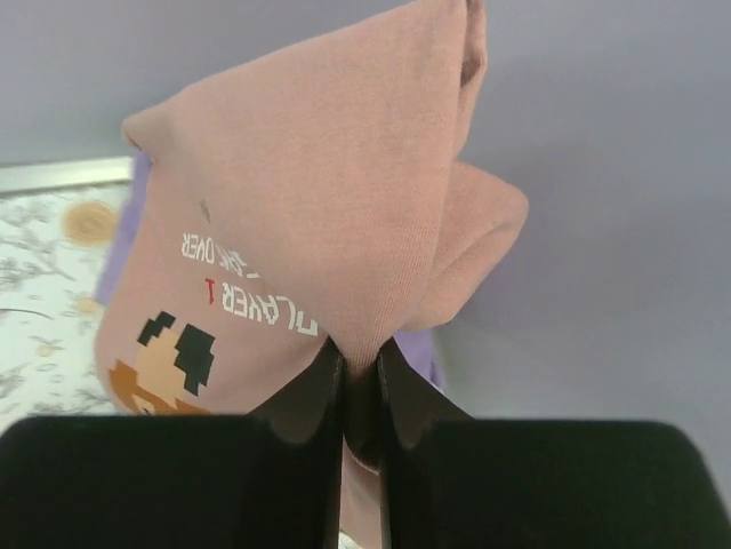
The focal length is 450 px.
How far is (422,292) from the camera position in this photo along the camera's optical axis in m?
0.138

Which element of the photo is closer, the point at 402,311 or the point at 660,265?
the point at 402,311

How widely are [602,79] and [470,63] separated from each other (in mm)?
133

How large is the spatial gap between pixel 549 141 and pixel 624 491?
289 mm

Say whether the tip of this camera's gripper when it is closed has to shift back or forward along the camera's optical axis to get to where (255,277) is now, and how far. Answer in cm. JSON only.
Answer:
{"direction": "forward", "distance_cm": 2.3}

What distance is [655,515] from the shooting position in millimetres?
29

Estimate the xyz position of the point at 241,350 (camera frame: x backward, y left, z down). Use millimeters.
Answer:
(-177, 49, 28)

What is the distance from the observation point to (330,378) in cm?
9.8

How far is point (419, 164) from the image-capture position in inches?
5.32

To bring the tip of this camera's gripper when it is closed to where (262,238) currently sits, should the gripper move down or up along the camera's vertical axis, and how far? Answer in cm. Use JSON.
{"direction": "up", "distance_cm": 3.3}

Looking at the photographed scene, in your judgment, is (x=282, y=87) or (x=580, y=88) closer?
(x=282, y=87)

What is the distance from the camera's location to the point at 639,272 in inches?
9.62

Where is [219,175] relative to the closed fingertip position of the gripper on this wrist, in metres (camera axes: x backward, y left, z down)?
(-0.007, 0.050, -0.055)

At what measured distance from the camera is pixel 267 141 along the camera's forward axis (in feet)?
0.494

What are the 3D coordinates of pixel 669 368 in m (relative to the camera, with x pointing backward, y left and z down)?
(-0.239, -0.164, 0.048)

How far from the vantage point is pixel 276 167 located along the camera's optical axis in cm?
14.7

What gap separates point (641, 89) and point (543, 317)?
15.5 centimetres

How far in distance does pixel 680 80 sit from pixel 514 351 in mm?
211

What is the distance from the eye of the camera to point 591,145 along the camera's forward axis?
25.6 centimetres

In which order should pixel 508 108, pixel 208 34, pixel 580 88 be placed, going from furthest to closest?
pixel 508 108
pixel 208 34
pixel 580 88

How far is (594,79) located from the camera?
24.6 centimetres

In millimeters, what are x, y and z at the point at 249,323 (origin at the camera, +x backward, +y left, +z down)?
(-175, 45, 17)

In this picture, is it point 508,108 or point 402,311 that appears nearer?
point 402,311

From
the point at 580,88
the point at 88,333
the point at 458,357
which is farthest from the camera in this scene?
the point at 458,357

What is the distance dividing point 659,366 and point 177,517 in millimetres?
278

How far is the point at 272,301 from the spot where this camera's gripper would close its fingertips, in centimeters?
4.0
